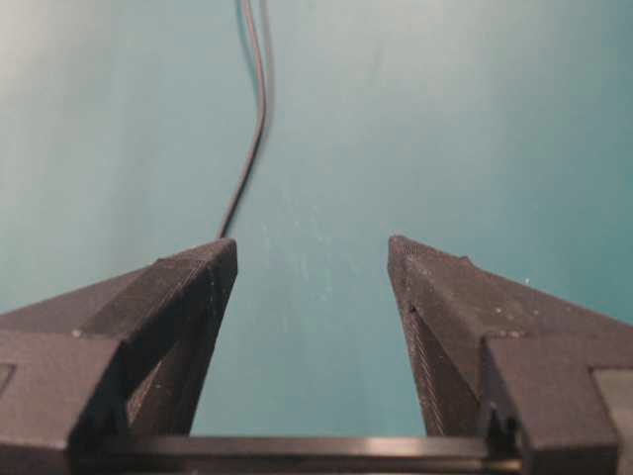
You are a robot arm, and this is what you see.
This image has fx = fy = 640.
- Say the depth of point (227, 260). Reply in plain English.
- Maybe 0.146 metres.
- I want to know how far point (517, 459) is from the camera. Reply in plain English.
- The depth is 0.078 metres.
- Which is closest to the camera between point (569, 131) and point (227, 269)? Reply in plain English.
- I'd say point (227, 269).
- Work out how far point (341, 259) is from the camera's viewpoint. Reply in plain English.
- 0.302 metres, roughly.
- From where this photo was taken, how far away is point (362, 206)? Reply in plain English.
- I'd estimate 0.318 metres.
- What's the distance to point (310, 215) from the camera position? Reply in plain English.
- The depth is 0.315 metres.
